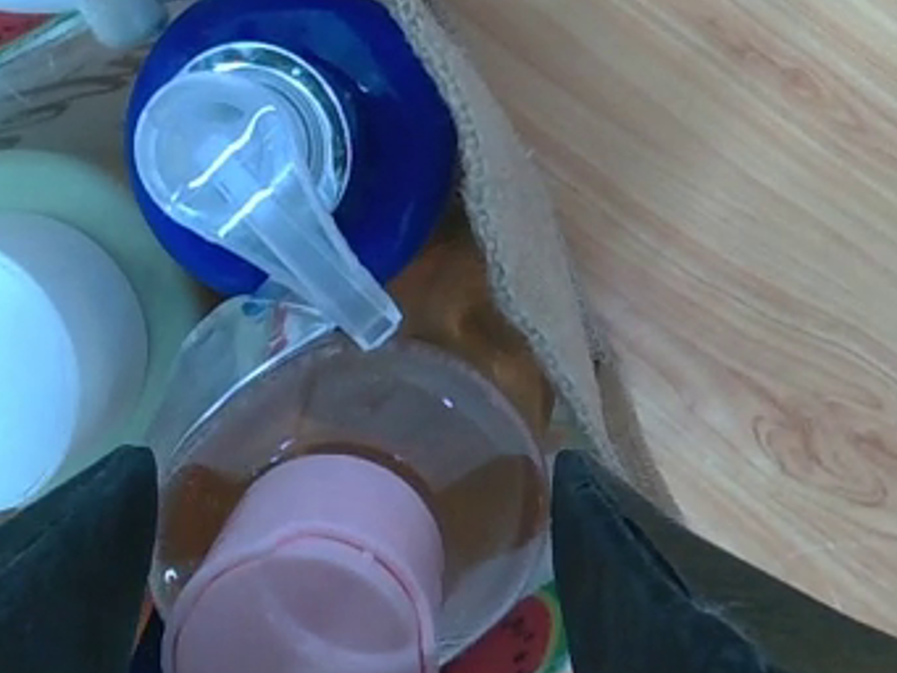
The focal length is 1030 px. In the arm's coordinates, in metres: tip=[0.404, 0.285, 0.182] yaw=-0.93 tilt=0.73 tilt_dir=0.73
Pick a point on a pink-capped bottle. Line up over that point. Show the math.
Pink-capped bottle: at (303, 650)
Spot straight below the gripper: (351, 477)
Error right in the picture ≈ -0.001 m
Error up in the picture ≈ -0.009 m
Picture right, in the arm's axes = (cos(yaw), sin(yaw)) = (cos(-0.93), sin(-0.93)) = (0.598, -0.802)
Picture up, in the arm's axes = (-sin(yaw), cos(yaw)) = (0.802, 0.598)
Move = error right · picture right + error up · picture up = -0.001 · (0.598, -0.802) + (-0.009) · (0.802, 0.598) = (-0.008, -0.005) m
Target = tip + move = (0.404, 0.285) + (-0.008, -0.005) = (0.396, 0.280) m
Length of the move = √((-0.008)² + (-0.005)²) = 0.009 m
Lined up before moving (within 0.02 m)? 0.009 < 0.02, so yes
